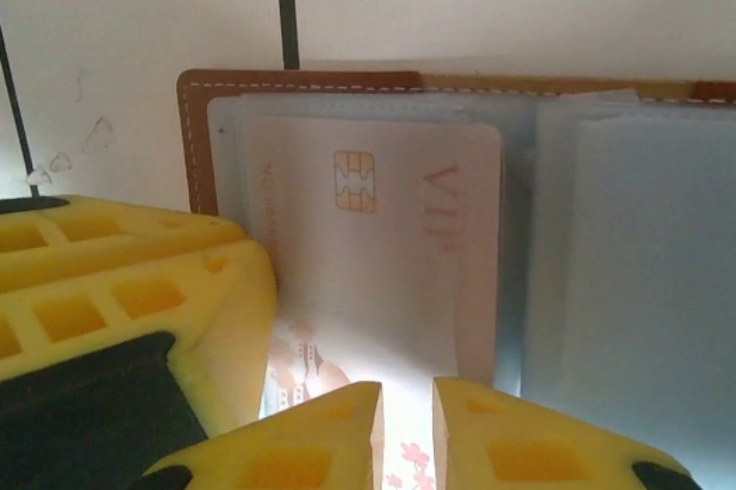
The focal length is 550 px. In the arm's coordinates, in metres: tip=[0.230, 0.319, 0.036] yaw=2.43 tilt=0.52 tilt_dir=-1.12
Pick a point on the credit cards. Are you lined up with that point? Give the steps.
Credit cards: at (370, 227)
Where the gripper would land: (435, 375)
Gap right in the picture ≈ -0.013 m
Gap up in the picture ≈ 0.027 m
Picture right, in the arm's axes = (cos(yaw), sin(yaw)) = (cos(2.43), sin(2.43)) = (-0.757, 0.653)
Picture up, in the arm's axes = (-sin(yaw), cos(yaw)) = (-0.653, -0.757)
Move = gap right × picture right + gap up × picture up = -0.013 × (-0.757, 0.653) + 0.027 × (-0.653, -0.757) = (-0.008, -0.029) m
Goal = tip + move = (0.230, 0.319) + (-0.008, -0.029) = (0.222, 0.290) m
Distance to move = √((-0.008)² + (-0.029)²) = 0.030 m
Lined up (within 0.02 m)? 0.030 ≥ 0.02, so no
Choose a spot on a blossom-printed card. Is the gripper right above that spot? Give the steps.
Blossom-printed card: at (305, 374)
Where the gripper would land: (435, 375)
Gap right in the picture ≈ -0.032 m
Gap up in the picture ≈ -0.009 m
Picture right, in the arm's axes = (cos(yaw), sin(yaw)) = (cos(2.43), sin(2.43)) = (-0.757, 0.653)
Picture up, in the arm's axes = (-sin(yaw), cos(yaw)) = (-0.653, -0.757)
Move = gap right × picture right + gap up × picture up = -0.032 × (-0.757, 0.653) + (-0.009) × (-0.653, -0.757) = (0.030, -0.014) m
Goal = tip + move = (0.230, 0.319) + (0.030, -0.014) = (0.260, 0.305) m
Distance to move = √(0.030² + (-0.014)²) = 0.033 m
Lined up (within 0.02 m)? 0.033 ≥ 0.02, so no
